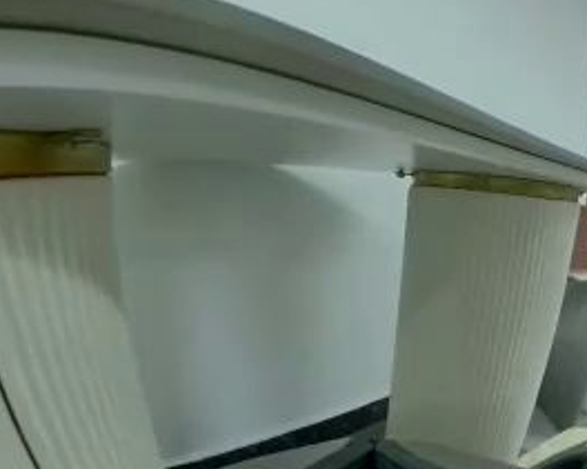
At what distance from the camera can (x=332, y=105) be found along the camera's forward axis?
14.4cm

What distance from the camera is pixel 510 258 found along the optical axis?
1.233 feet

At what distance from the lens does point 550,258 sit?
0.371 metres

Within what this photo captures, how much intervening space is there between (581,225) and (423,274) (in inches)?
54.76

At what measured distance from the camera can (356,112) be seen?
15.2 centimetres

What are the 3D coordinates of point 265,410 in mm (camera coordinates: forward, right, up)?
(742, -79, -411)

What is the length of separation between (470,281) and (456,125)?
0.285 meters

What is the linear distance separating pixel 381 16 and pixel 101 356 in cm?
83.6

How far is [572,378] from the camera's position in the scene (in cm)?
100.4

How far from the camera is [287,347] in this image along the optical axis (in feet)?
2.437

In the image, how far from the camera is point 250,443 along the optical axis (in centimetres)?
73.6

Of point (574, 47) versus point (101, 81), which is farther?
point (574, 47)

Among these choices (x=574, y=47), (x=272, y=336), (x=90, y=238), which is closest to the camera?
(x=90, y=238)

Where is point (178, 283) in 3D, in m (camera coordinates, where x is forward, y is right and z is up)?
(0.635, -0.217, -0.088)

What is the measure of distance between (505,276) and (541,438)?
4.131 feet

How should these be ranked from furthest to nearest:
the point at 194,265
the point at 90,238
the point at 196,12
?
the point at 194,265 > the point at 90,238 > the point at 196,12

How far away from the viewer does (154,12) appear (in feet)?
0.277

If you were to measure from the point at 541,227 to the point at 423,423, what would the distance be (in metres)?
0.372

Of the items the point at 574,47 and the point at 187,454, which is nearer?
the point at 187,454

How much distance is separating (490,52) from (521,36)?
21.9 cm

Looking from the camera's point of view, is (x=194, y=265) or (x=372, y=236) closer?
(x=194, y=265)

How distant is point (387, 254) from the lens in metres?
0.813

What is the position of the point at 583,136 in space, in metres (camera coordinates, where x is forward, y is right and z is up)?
(1.186, 1.317, 0.511)
